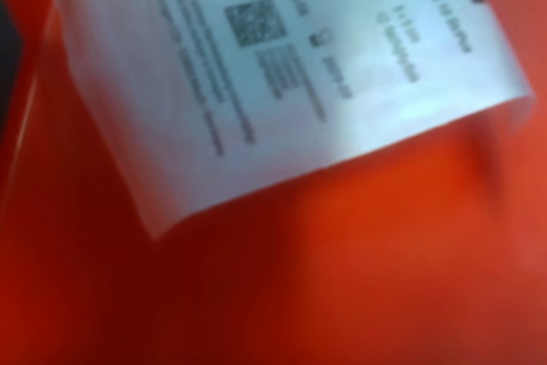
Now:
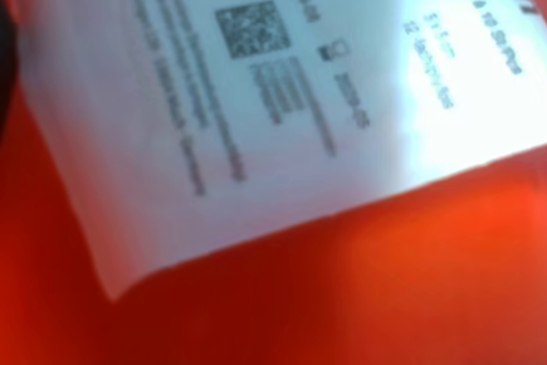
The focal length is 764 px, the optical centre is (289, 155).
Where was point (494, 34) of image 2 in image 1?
[449, 21]
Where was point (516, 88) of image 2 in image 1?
[467, 64]
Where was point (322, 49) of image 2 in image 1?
[312, 37]
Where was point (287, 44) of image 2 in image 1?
[283, 34]
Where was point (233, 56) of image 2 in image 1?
[241, 44]
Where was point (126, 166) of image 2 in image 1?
[161, 135]
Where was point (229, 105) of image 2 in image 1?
[240, 84]
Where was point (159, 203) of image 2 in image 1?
[188, 162]
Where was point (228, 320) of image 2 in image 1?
[241, 259]
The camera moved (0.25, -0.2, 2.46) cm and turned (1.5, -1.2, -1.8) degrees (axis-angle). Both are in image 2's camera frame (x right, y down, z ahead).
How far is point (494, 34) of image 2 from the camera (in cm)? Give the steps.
In image 1: (449, 21)
Lens distortion: small
With the camera's turn undone = (449, 21) rotated by (-1.5, 1.2, 1.8) degrees = (469, 46)
Parallax in x = 469 - 494 = -25 px
Pixels from centre = 469 - 289 = 180 px
Depth = (focal length · move right - pixels from centre · move ahead) / parallax = (764 · 0.25 - 180 · 2.46) / (-25) = (191 - 442.8) / (-25) = -251.8 / (-25) = 10.1 cm
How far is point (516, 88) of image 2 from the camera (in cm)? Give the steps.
In image 1: (467, 64)
Lens distortion: small
With the camera's turn undone = (467, 64) rotated by (-1.5, 1.2, 1.8) degrees = (486, 90)
Parallax in x = 486 - 516 = -30 px
Pixels from centre = 486 - 289 = 197 px
Depth = (focal length · move right - pixels from centre · move ahead) / parallax = (764 · 0.25 - 197 · 2.46) / (-30) = (191 - 484.62) / (-30) = -293.62 / (-30) = 9.8 cm
